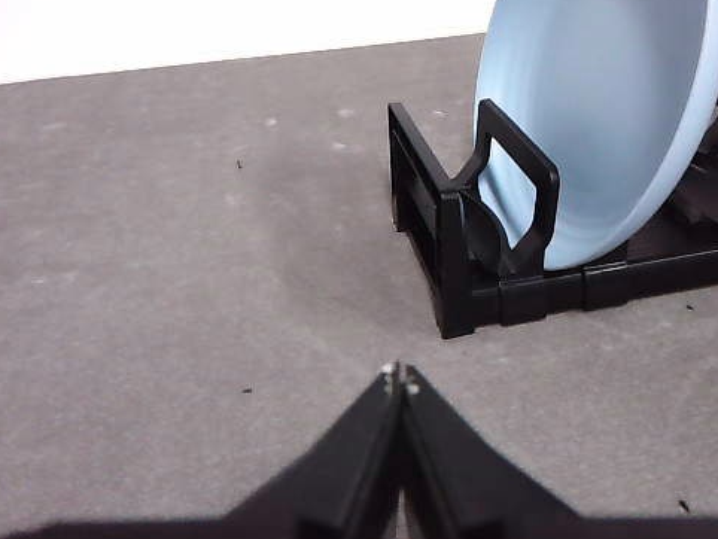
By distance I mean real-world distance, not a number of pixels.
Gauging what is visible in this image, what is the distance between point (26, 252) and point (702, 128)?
38.2cm

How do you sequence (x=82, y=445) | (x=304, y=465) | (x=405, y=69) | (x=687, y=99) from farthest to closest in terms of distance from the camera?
(x=405, y=69) → (x=82, y=445) → (x=687, y=99) → (x=304, y=465)

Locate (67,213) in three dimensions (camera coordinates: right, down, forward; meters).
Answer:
(-0.195, -0.038, 0.470)

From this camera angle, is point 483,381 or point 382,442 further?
point 483,381

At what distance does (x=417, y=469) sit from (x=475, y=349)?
0.747 feet

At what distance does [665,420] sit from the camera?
0.895 ft

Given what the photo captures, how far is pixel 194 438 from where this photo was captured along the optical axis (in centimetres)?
28.8

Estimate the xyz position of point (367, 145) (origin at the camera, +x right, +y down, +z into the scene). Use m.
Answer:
(0.007, -0.099, 0.533)

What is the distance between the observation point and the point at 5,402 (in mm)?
317

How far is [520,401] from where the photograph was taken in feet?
0.950

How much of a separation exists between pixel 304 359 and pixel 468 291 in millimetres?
84

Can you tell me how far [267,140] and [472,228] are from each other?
0.246 metres

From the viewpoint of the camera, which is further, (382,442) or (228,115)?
(228,115)

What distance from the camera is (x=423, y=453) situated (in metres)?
0.095

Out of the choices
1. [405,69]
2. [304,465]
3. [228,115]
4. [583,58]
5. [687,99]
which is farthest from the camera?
[405,69]

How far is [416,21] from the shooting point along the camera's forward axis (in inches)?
30.38

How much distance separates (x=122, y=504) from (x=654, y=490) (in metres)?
0.198

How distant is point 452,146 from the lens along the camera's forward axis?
1.711 feet

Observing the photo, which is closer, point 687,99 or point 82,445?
point 687,99

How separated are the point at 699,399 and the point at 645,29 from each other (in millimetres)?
168

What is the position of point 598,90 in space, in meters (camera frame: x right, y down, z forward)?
(0.122, -0.092, 0.338)

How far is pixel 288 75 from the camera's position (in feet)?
2.272

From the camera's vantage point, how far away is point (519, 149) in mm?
339
